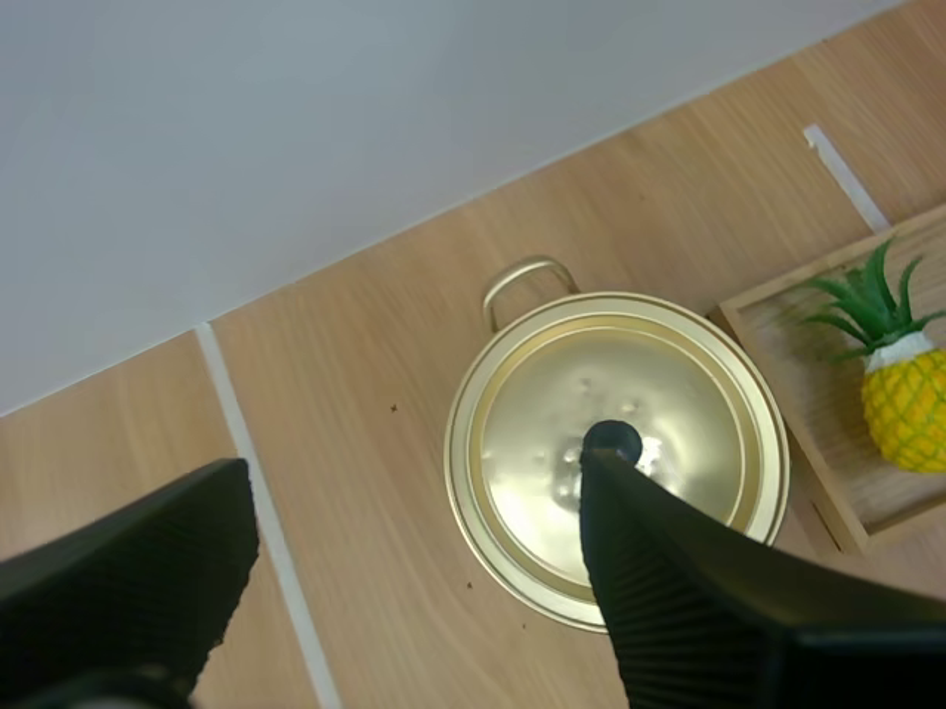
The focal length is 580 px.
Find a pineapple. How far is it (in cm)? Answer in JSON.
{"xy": [902, 401], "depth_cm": 29.5}
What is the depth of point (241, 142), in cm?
27.5
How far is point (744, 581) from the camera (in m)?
0.064
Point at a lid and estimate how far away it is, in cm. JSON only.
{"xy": [651, 384], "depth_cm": 29.6}
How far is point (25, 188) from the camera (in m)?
0.246
